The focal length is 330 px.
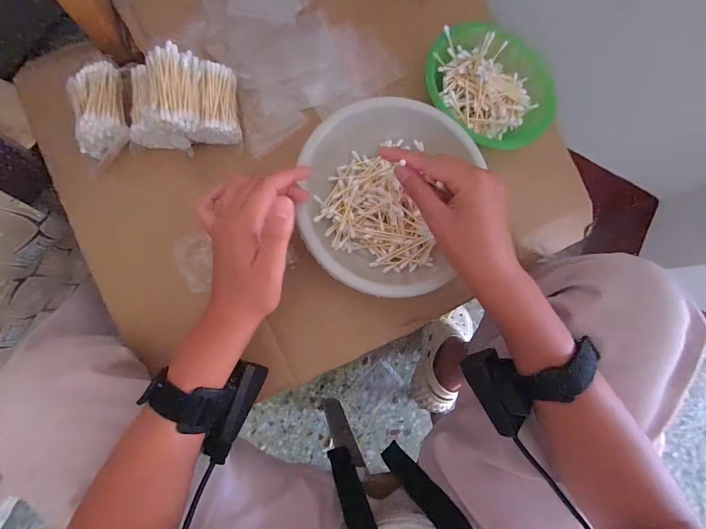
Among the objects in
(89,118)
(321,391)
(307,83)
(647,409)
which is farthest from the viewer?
(321,391)

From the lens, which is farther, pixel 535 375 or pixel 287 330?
pixel 287 330

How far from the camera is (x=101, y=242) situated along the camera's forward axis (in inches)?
14.08

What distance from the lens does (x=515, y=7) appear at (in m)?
0.604

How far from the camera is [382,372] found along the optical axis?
0.799 meters

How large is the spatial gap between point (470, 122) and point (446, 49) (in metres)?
0.088

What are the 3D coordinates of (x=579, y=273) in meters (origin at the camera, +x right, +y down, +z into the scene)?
(0.220, 0.009, 0.324)

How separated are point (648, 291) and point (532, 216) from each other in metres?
0.160

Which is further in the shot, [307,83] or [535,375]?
[307,83]

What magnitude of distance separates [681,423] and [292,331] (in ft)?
3.664

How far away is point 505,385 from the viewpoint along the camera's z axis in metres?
0.287

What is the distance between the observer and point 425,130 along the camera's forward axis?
0.363 meters

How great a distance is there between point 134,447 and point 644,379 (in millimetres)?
421

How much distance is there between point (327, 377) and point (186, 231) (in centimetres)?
55.2

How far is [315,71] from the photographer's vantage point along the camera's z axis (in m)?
0.394

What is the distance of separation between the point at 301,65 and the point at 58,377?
39.2 cm

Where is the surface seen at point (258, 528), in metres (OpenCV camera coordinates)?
(-0.092, 0.257, 0.324)

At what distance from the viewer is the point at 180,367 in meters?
0.262

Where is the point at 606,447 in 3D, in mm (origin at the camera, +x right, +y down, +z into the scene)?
(206, 149, 271)

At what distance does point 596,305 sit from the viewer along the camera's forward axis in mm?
289

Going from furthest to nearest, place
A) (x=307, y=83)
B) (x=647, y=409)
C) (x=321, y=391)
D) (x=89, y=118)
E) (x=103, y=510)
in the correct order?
1. (x=321, y=391)
2. (x=307, y=83)
3. (x=89, y=118)
4. (x=647, y=409)
5. (x=103, y=510)

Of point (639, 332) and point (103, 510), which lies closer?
point (103, 510)

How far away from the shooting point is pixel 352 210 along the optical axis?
359mm
